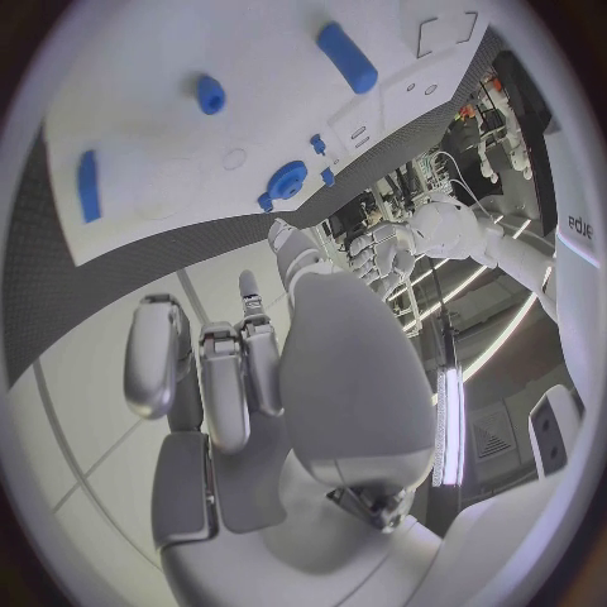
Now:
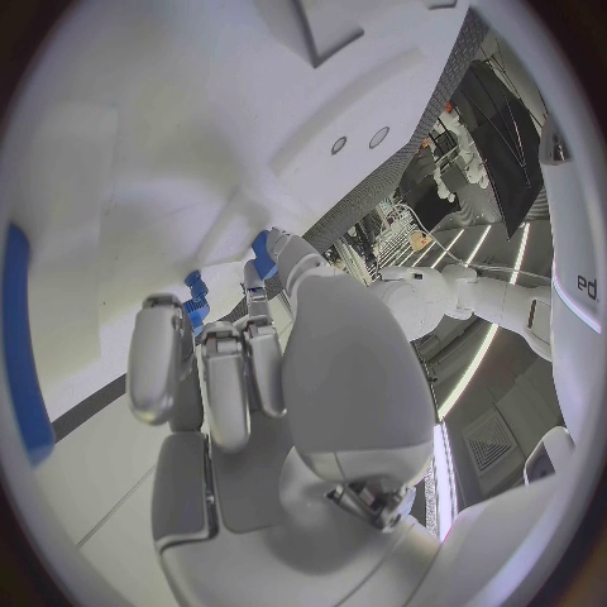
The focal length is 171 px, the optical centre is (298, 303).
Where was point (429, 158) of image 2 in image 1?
[474, 130]
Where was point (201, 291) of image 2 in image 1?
[323, 144]
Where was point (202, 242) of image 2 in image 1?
[335, 112]
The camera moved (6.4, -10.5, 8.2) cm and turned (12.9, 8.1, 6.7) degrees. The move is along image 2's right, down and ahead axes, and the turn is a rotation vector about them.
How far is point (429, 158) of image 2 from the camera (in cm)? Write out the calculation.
Same point in image 1: (474, 130)
Lens distortion: too large to triangulate
Estimated depth ≈ 111.5 cm
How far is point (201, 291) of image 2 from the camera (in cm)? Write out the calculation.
Same point in image 1: (323, 144)
Lens distortion: too large to triangulate
Estimated depth ≈ 12.2 cm
